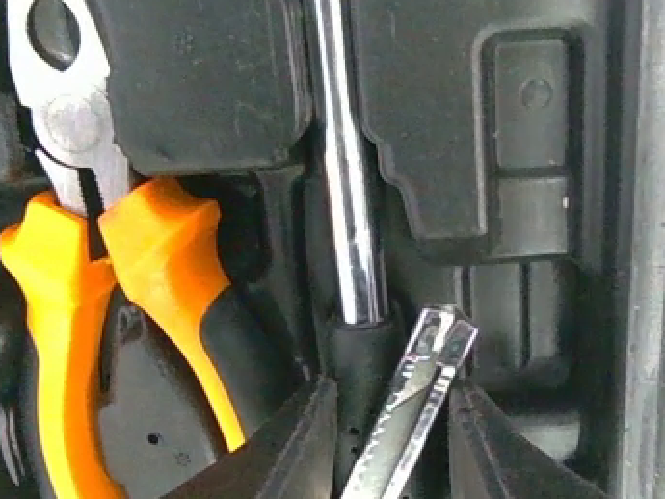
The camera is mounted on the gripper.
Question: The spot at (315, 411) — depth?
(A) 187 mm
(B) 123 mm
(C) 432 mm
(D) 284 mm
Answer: B

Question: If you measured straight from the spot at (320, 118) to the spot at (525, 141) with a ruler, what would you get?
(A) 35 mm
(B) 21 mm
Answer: A

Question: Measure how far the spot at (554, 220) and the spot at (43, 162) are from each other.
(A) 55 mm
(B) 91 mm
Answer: B

